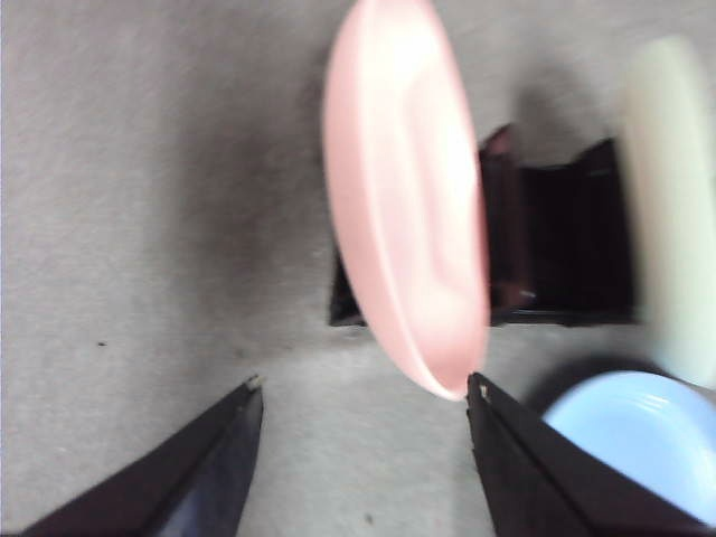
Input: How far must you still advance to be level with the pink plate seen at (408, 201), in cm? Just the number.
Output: 18.1
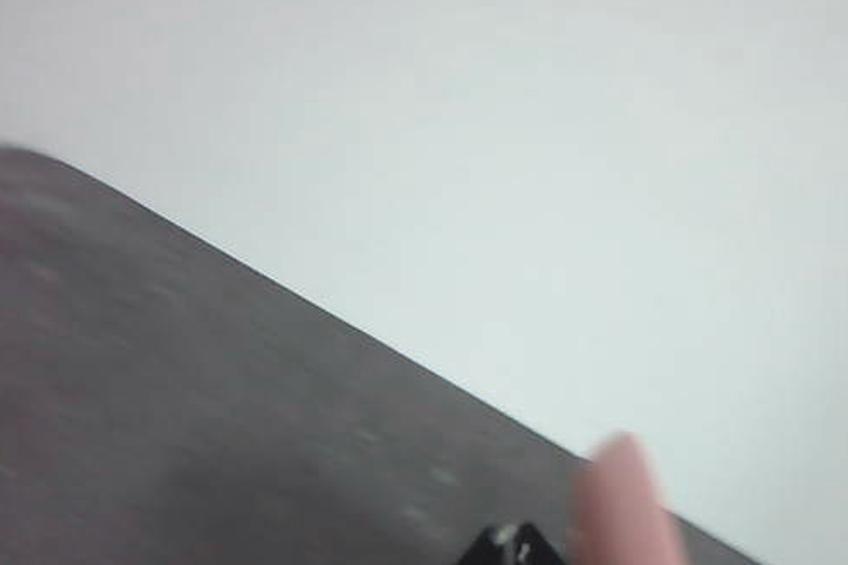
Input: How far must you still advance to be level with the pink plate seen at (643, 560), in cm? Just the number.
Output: 11.0
